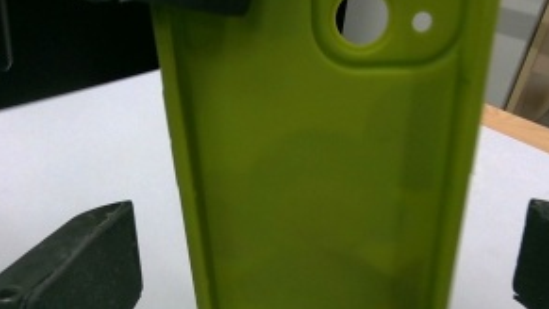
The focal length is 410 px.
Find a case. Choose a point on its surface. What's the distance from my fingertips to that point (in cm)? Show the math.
Where the fingertips would meet: pixel (323, 213), depth: about 11.2 cm
Case: pixel (317, 181), depth: about 9.7 cm
Forward = object depth - fingertip depth = 9.7 - 11.2 = -1.5 cm
Right of the fingertips: about -0.3 cm
Down from the fingertips: about -0.8 cm
Total distance = sqrt(forward^2 + right^2 + down^2) = sqrt((-1.5)^2 + (-0.3)^2 + (-0.8)^2) = 1.7 cm
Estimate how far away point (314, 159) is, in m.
0.095
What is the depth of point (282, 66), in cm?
8.7
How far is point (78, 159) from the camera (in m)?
0.340
